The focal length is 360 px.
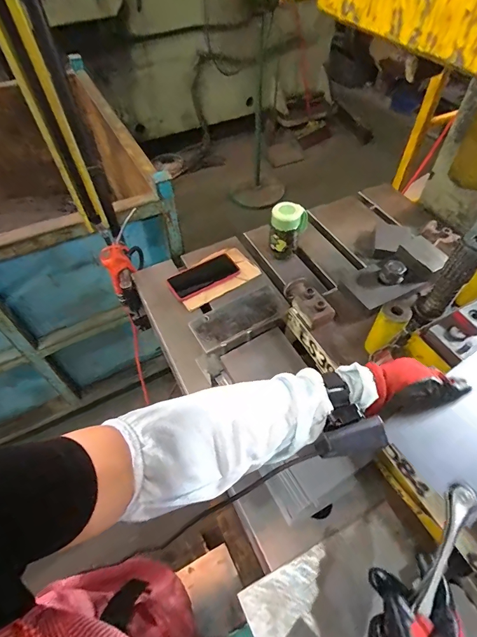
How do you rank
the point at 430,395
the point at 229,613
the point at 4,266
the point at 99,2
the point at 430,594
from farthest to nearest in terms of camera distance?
the point at 99,2, the point at 229,613, the point at 4,266, the point at 430,395, the point at 430,594

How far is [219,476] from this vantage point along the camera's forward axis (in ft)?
1.06

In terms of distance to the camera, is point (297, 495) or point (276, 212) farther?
point (276, 212)

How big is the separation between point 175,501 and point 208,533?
1.16 m

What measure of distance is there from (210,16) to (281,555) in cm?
264.4

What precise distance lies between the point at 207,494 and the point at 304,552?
1.016 ft

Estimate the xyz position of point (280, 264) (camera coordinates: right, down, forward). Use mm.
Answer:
(108, -141, 920)

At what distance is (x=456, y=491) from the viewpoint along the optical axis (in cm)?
35.3

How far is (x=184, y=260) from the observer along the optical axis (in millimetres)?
893

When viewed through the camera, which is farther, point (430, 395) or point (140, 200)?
point (140, 200)

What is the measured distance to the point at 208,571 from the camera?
47.35 inches

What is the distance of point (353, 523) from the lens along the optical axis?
0.54 metres

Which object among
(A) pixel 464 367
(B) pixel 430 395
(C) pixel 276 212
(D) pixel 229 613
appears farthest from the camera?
(D) pixel 229 613

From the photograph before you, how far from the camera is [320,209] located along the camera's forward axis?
3.216 feet

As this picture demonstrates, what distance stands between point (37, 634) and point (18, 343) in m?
1.16

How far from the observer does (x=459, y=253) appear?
0.47 metres

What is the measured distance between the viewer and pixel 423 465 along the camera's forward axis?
0.47 metres

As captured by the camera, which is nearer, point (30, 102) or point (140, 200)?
point (30, 102)

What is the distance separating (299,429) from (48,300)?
113.3 centimetres

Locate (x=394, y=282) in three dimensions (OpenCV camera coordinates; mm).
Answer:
(273, -63, 621)

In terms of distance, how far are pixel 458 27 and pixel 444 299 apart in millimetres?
492

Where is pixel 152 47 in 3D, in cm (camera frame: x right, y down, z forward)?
(-54.5, -172.6, 226.8)

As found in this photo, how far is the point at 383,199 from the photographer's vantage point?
107.5 centimetres
